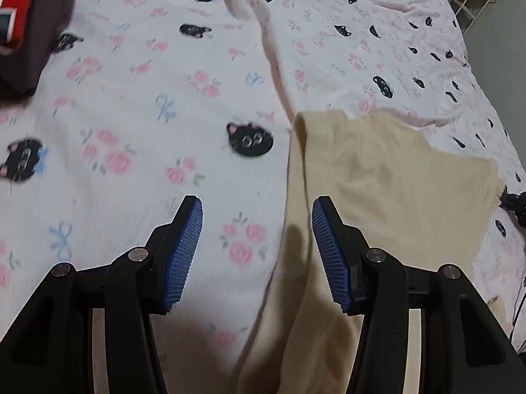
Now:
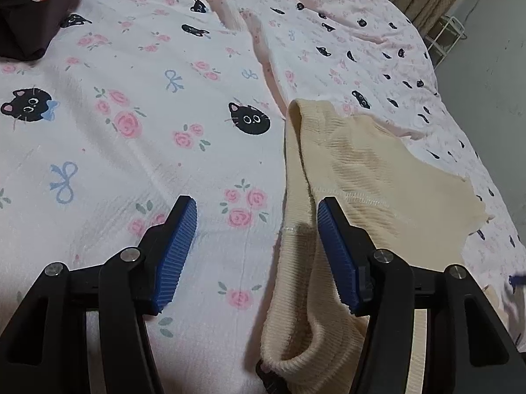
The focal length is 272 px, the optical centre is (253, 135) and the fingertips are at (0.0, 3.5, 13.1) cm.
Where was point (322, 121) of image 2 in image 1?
[330, 137]
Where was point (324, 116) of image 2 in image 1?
[332, 131]
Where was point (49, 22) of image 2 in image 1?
[34, 60]
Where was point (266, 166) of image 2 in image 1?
[265, 196]
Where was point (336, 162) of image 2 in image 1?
[342, 183]
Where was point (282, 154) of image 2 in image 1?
[284, 178]
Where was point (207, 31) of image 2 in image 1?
[209, 28]
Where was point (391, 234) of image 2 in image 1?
[396, 249]
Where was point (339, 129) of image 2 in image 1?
[349, 142]
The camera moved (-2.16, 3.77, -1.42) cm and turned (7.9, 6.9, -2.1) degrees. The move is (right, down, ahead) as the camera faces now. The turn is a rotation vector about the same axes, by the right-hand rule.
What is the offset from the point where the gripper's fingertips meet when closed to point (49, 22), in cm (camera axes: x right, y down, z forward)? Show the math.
Match in image 1: (34, 60)
Lens distortion: too large to triangulate
Depth ≈ 13.6 cm
Right of the camera ≈ -14.1 cm
Down from the camera ≈ -7.8 cm
From the fingertips = (right, down, depth) − fingertips = (-14.1, -7.8, 13.6) − (0.0, 3.5, 13.1) = (-14.1, -11.3, 0.5) cm
Between the fingers? no
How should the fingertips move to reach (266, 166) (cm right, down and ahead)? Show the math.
Match in image 1: (265, 196)
Lens distortion: small
Corrected for the turn = (265, 196) rotated by (-7.9, -6.9, 2.1) degrees = (229, 237)
Disparity in y = 237 − 166 = 71 px
Pixels from centre = 237 − 135 = 102 px
Depth = (focal length × move down − pixels from centre × move ahead) / disparity = (272 × 3.77 − 102 × (-1.42)) / 71 = (1025.44 − (-144.84)) / 71 = 1170.28 / 71 = 16.5 cm
Right of the camera = (x − centre x) × depth / focal length = (266 − 253) × 16.5 / 272 = 0.8 cm
Down from the camera = (y − centre y) × depth / focal length = (166 − 135) × 16.5 / 272 = 1.9 cm
From the fingertips = (right, down, depth) − fingertips = (0.8, 1.9, 16.5) − (0.0, 3.5, 13.1) = (0.8, -1.6, 3.4) cm
Between the fingers? no
